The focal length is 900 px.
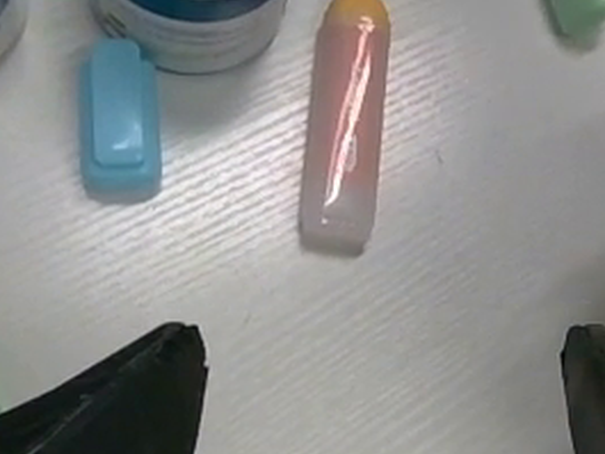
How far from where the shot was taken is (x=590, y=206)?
1.017ft

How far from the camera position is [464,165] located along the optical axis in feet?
1.009

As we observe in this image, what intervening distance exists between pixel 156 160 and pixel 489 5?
13.7 centimetres

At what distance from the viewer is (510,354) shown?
0.291 metres

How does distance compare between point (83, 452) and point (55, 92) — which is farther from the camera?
point (55, 92)

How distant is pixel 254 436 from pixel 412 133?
4.51 inches

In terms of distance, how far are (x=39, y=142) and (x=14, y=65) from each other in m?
0.027

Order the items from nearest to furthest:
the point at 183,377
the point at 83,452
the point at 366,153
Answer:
1. the point at 83,452
2. the point at 183,377
3. the point at 366,153

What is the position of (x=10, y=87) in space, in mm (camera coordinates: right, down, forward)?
(-90, -43, 292)

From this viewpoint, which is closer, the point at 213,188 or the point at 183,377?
the point at 183,377

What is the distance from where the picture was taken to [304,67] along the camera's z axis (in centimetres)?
30.9

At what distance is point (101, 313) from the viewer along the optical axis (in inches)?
10.91

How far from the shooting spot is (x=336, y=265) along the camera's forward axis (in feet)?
0.954

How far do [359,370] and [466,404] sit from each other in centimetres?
3.7

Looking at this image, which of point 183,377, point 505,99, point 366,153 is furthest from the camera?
point 505,99

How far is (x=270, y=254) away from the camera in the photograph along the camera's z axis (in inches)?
11.39

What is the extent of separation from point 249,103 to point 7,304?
0.098m

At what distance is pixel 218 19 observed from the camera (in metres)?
0.264

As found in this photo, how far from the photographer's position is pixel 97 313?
0.277 metres

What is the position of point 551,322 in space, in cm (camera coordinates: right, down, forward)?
(8.5, 3.3, 29.6)

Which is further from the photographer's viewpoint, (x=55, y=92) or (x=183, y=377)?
(x=55, y=92)

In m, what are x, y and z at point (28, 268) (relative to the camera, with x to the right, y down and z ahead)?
(-0.081, 0.012, 0.278)

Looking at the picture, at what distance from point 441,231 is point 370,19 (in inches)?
2.96
